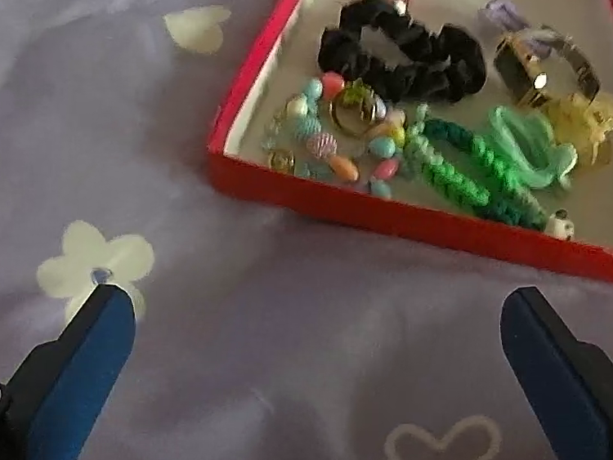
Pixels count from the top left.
The real-world length of the black scrunchie comes to approximately 8 centimeters.
